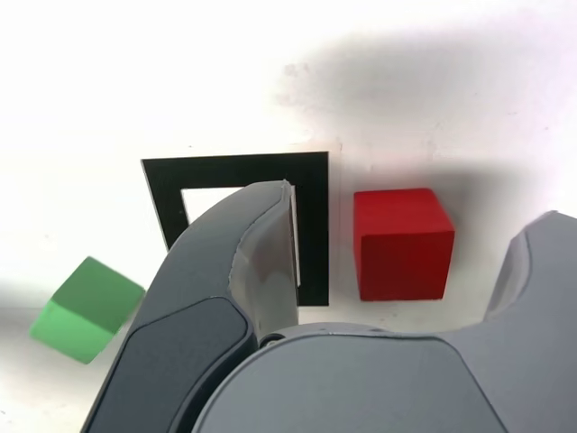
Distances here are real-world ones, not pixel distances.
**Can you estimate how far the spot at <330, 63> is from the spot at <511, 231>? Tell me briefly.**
roughly 13.3 cm

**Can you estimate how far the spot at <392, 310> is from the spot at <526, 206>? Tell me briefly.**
roughly 9.8 cm

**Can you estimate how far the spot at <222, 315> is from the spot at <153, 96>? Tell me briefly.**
roughly 13.0 cm

